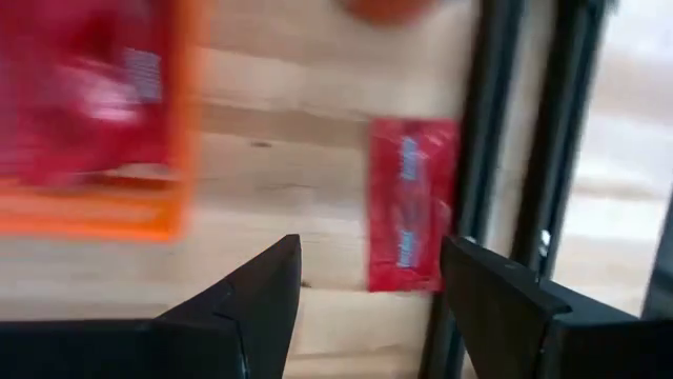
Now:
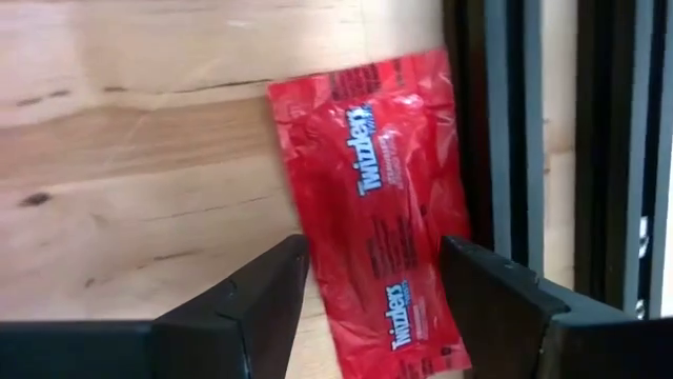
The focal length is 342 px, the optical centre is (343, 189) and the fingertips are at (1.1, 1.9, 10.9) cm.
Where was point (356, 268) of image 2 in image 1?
[390, 216]
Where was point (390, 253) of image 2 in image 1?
[409, 213]
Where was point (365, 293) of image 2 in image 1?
[391, 230]
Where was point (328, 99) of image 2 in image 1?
[398, 131]
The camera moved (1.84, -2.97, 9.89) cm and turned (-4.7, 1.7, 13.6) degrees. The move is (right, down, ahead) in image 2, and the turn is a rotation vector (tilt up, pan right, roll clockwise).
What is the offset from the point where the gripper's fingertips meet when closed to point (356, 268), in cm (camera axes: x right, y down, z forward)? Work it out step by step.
Match in image 1: (390, 216)
Lens distortion: small
Corrected for the turn = (390, 216) rotated by (4.7, -1.7, -13.6) degrees = (381, 178)
Shift in y = 178 - 268 = -90 px
Pixels from centre = 178 - 189 = -11 px
Depth = (focal length * move down - pixels from centre * move ahead) / shift = (342 * (-2.97) - (-11) * 9.89) / (-90) = (-1015.74 - (-108.79)) / (-90) = -906.95 / (-90) = 10.1 cm
Right of the camera = (x - centre x) * depth / focal length = (356 - 343) * 10.1 / 342 = 0.4 cm
Down from the camera = (y - centre y) * depth / focal length = (268 - 189) * 10.1 / 342 = 2.3 cm
From the fingertips = (right, down, depth) - fingertips = (0.4, 2.3, 10.1) - (1.1, 1.9, 10.9) = (-0.7, 0.4, -0.8) cm
Between the fingers? yes
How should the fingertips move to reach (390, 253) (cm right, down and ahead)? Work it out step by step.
Match in image 1: (409, 213)
Lens distortion: small
Corrected for the turn = (409, 213) rotated by (4.7, -1.7, -13.6) degrees = (399, 170)
Shift in y = 170 - 253 = -83 px
Pixels from centre = 170 - 189 = -19 px
Depth = (focal length * move down - pixels from centre * move ahead) / shift = (342 * (-2.97) - (-19) * 9.89) / (-83) = (-1015.74 - (-187.91)) / (-83) = -827.83 / (-83) = 10.0 cm
Right of the camera = (x - centre x) * depth / focal length = (390 - 343) * 10.0 / 342 = 1.4 cm
Down from the camera = (y - centre y) * depth / focal length = (253 - 189) * 10.0 / 342 = 1.9 cm
From the fingertips = (right, down, depth) - fingertips = (1.4, 1.9, 10.0) - (1.1, 1.9, 10.9) = (0.3, 0.0, -0.9) cm
Between the fingers? yes
